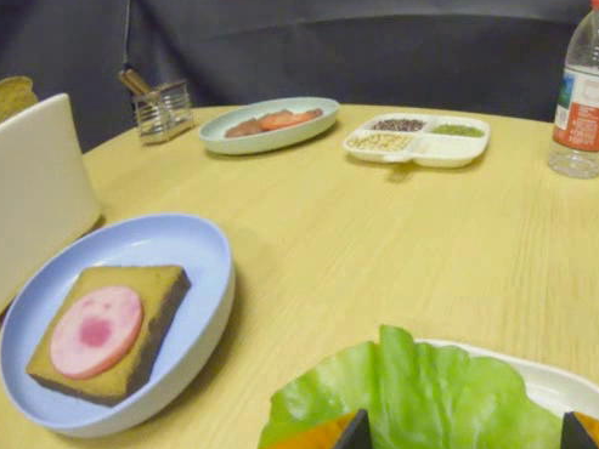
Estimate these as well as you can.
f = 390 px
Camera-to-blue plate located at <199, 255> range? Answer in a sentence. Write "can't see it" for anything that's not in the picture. In this image, the depth of the blue plate located at <199, 255> is roughly 29.2 cm.
